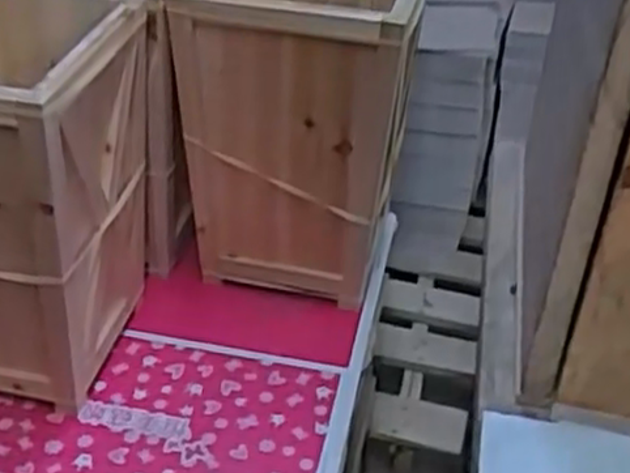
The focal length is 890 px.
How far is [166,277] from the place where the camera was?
111.1 cm

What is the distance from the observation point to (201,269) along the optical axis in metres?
1.11

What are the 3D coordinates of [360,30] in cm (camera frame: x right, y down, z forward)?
(4.3, -19.8, 86.0)

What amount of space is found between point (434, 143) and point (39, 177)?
986 millimetres

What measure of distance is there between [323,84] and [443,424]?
64.9 cm

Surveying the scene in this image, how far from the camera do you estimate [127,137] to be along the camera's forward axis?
36.37 inches

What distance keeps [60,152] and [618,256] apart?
465 mm

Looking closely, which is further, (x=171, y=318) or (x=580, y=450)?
(x=171, y=318)

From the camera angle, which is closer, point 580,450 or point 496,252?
point 580,450

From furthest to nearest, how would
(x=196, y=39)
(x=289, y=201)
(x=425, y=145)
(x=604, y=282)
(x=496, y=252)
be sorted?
1. (x=425, y=145)
2. (x=289, y=201)
3. (x=196, y=39)
4. (x=496, y=252)
5. (x=604, y=282)

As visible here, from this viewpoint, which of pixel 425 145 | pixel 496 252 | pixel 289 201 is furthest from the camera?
pixel 425 145

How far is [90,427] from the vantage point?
3.013 ft

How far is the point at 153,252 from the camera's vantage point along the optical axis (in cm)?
108.7

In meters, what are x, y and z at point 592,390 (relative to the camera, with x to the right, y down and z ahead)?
(0.178, 0.098, 0.583)

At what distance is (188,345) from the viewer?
3.373 feet

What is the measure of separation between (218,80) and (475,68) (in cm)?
73.9

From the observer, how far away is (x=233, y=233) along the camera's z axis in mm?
1069

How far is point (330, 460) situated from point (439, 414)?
0.49m

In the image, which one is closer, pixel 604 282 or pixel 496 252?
pixel 604 282

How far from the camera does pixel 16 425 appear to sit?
0.92 metres

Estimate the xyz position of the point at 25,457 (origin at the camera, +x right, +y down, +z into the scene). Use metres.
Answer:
(-0.293, 0.224, 0.890)

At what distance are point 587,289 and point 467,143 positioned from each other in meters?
1.10

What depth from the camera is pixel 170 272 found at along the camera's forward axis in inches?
43.73
